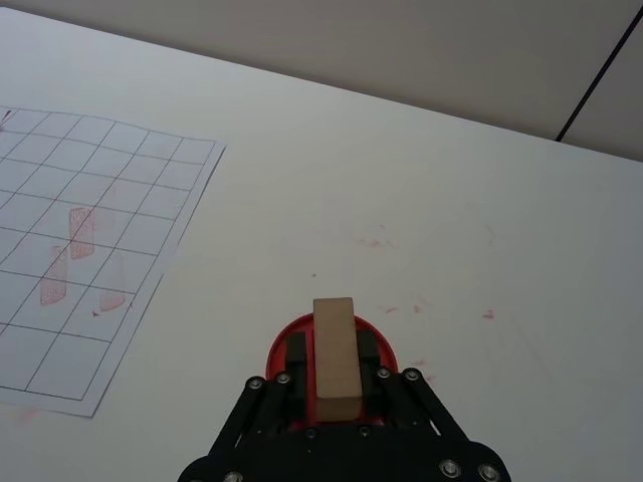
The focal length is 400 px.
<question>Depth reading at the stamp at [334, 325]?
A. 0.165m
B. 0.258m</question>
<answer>A</answer>
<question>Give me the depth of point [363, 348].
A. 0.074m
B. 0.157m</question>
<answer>B</answer>
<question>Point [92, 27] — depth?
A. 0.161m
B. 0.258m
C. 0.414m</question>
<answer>C</answer>
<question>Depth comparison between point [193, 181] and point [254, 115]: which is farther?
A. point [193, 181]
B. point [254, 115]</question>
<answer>B</answer>
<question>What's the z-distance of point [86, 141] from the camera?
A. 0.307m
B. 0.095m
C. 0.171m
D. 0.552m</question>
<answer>A</answer>
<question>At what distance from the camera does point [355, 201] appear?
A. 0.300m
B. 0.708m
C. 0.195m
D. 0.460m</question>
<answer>A</answer>
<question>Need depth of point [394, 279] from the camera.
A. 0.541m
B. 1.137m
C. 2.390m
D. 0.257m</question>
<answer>D</answer>
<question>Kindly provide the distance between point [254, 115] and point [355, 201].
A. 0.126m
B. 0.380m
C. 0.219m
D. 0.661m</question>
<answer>A</answer>
